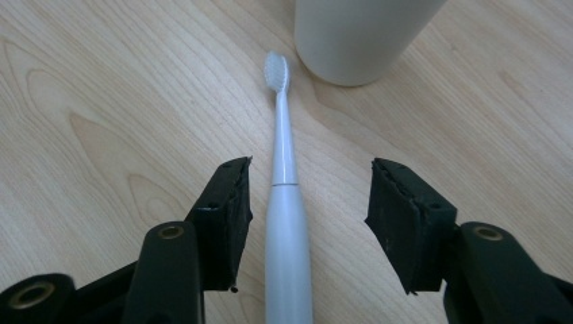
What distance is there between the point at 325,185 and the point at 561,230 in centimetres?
14.8

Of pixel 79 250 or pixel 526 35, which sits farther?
pixel 526 35

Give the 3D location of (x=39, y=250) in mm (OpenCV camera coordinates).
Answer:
(-143, 52, 170)

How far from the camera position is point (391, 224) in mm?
86

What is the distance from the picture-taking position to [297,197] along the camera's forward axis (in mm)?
168

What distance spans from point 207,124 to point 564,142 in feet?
0.76

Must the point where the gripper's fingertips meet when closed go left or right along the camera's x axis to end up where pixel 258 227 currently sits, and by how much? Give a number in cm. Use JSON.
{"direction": "left", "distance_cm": 2.5}

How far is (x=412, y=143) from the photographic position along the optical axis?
0.617 feet

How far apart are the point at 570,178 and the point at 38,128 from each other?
0.34 meters

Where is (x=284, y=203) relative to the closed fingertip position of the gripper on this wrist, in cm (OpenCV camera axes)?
(-1.0, 1.7, 5.1)

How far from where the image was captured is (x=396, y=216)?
8.3 cm

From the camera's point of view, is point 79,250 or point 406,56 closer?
point 79,250

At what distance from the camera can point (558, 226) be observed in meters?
0.18

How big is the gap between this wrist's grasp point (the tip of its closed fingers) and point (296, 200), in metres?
0.06

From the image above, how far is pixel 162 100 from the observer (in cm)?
18.9

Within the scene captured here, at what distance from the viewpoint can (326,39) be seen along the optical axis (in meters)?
0.15

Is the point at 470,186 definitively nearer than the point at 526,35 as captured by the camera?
Yes

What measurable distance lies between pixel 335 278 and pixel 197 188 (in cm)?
9.8

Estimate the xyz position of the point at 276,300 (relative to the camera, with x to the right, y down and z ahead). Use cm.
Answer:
(-0.5, 7.2, 15.2)

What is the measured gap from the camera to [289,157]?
173 millimetres

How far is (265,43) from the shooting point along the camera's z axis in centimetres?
19.9

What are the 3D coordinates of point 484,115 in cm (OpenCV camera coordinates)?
(13.1, -3.1, 19.3)

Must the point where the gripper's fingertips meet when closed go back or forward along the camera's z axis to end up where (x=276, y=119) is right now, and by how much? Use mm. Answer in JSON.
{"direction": "forward", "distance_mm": 66}

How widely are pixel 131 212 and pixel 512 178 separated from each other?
238mm

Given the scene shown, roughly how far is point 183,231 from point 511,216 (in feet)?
0.66
